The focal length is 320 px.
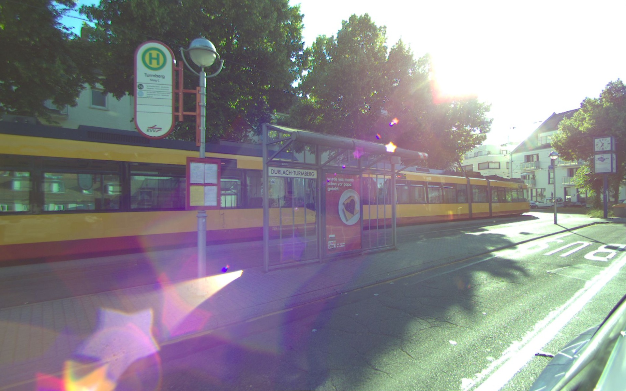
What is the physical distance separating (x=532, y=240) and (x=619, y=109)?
26658mm

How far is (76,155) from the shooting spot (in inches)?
315

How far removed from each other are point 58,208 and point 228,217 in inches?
172

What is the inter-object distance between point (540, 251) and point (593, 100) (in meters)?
31.5

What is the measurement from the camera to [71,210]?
25.6 ft

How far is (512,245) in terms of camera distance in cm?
996

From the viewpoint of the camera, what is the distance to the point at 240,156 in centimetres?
1090

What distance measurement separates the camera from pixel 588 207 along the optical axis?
3702cm

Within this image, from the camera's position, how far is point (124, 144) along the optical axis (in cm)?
873

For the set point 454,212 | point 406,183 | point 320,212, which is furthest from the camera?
point 454,212

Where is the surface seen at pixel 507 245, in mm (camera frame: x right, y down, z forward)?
(5985, 1554, 9730)

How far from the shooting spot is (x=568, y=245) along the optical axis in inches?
380

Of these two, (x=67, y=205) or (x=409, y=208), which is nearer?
(x=67, y=205)

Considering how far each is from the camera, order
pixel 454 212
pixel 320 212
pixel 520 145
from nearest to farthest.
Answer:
pixel 320 212, pixel 454 212, pixel 520 145

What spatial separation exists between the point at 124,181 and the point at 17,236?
8.03 feet

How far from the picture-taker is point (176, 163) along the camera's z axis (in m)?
9.53

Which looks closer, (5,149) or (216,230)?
(5,149)

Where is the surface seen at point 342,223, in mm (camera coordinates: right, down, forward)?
(764, 698, 7354)

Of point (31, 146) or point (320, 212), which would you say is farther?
point (31, 146)

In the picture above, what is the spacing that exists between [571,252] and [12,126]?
14.0m

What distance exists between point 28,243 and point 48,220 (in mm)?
607

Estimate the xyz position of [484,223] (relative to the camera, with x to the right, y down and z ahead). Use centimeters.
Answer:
(1026, 176, 1894)

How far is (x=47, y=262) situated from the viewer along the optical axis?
7247mm
